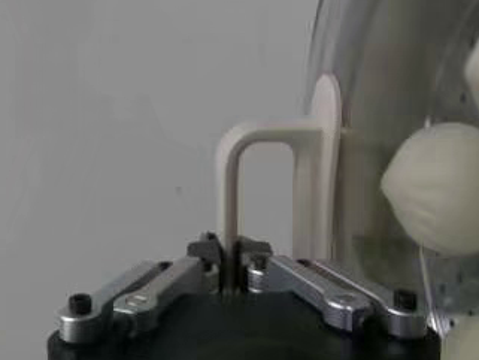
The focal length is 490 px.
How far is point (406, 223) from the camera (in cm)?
28.5
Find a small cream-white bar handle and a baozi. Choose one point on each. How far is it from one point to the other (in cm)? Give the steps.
Small cream-white bar handle: at (311, 133), depth ≈ 23.3 cm
Baozi: at (443, 184), depth ≈ 26.3 cm
Offset across the image ≈ 8.3 cm
Depth offset = 26.3 − 23.3 = 3.0 cm
Total distance = √(offset across the image² + depth offset²) = √(8.3² + 3.0²) = 8.8 cm
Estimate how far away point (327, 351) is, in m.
0.137
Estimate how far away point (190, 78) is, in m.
0.501
